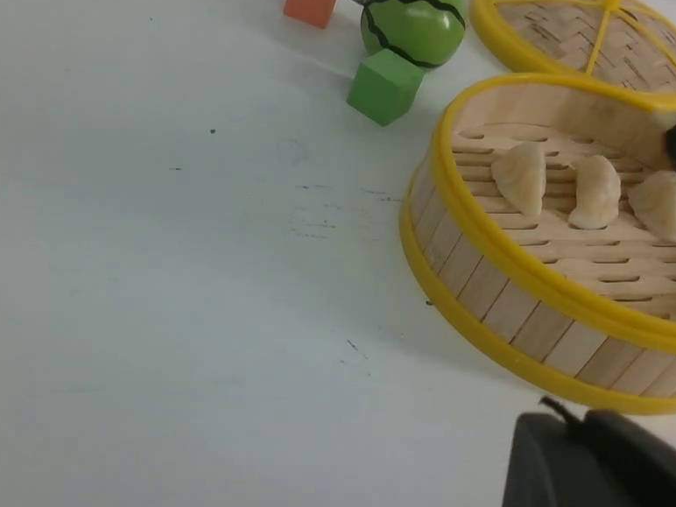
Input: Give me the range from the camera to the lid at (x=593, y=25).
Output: 71.3cm
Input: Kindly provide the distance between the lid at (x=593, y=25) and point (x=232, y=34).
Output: 31.8cm
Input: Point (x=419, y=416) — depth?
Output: 40.0cm
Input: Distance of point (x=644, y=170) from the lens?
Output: 56.6cm
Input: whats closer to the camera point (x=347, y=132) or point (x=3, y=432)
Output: Point (x=3, y=432)
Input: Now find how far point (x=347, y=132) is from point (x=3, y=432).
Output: 31.9cm
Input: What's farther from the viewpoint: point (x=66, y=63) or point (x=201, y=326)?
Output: Point (x=66, y=63)
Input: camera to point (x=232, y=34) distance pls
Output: 60.8cm
